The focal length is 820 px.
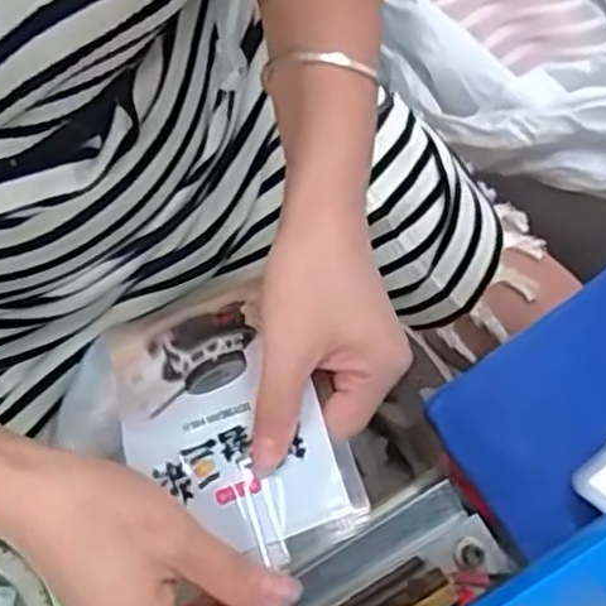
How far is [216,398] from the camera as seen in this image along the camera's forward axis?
378 mm

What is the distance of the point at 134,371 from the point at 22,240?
114mm

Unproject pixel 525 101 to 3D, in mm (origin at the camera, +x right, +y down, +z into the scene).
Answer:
(228, -206, 846)

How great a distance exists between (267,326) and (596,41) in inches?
27.35

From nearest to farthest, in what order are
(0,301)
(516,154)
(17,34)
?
(17,34) < (0,301) < (516,154)

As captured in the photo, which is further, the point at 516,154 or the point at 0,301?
the point at 516,154

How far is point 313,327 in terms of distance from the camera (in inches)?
13.79

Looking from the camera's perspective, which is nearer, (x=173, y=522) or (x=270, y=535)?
(x=173, y=522)

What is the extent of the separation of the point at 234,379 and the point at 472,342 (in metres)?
0.27

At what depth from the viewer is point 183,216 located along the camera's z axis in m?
0.53

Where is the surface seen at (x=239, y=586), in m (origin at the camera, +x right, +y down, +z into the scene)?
(-0.025, 0.111, 0.326)

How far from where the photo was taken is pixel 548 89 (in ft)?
2.82

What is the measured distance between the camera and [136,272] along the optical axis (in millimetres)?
534

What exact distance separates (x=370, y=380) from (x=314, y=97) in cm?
13.0

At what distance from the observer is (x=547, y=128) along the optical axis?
2.716ft

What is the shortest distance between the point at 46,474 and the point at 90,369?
0.780ft

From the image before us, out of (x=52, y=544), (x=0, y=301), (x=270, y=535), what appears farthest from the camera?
(x=0, y=301)

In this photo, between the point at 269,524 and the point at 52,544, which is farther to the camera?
the point at 269,524

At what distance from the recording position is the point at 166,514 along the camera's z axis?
0.32m

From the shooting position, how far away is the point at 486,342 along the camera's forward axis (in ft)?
1.97

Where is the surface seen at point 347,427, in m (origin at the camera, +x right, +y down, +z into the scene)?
(0.019, 0.054, 0.361)

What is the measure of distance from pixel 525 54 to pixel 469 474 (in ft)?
1.99

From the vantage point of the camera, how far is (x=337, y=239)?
1.171 ft
